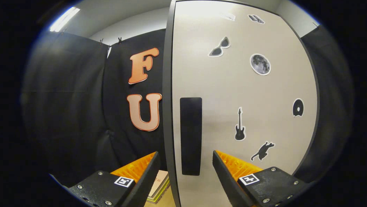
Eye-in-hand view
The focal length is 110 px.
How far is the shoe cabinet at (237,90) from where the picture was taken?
16 centimetres.

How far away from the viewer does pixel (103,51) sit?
87 centimetres.

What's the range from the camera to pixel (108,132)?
86 centimetres.

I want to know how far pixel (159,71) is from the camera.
76 centimetres.

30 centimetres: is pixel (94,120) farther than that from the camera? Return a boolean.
True

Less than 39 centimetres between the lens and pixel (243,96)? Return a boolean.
True

